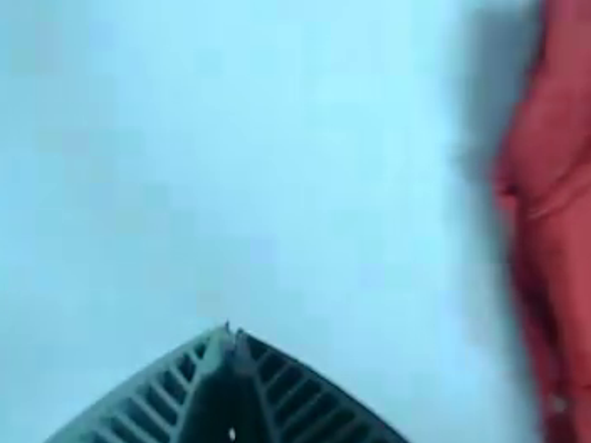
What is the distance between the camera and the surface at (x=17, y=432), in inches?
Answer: Around 10.0 in.
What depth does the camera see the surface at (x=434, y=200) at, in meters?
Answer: Around 0.218 m.
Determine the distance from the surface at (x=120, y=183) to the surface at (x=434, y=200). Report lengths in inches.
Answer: Around 3.7 in.
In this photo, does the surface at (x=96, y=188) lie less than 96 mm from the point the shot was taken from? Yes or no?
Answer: No.
